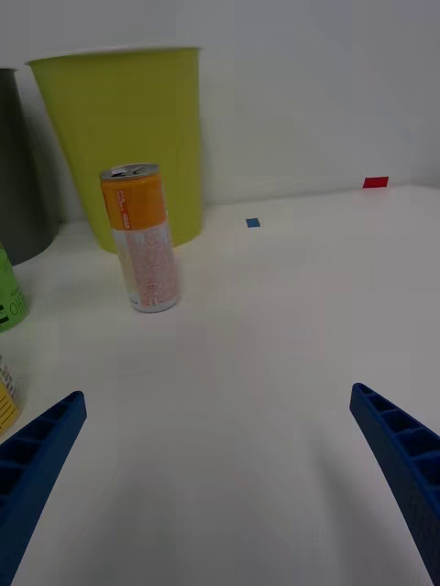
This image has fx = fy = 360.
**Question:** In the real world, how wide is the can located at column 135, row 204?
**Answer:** 4.9 cm

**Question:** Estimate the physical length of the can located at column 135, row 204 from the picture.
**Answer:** 13.7 cm

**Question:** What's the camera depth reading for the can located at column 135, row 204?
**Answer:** 29.5 cm

